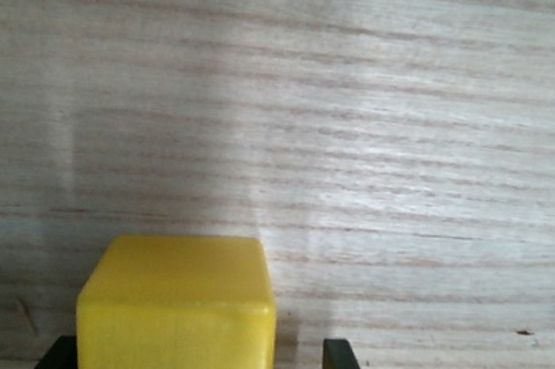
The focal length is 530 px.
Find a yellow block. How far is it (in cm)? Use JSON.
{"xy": [175, 310], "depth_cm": 12.8}
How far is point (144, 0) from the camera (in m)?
0.156
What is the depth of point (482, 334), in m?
0.184
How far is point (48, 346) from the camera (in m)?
0.179
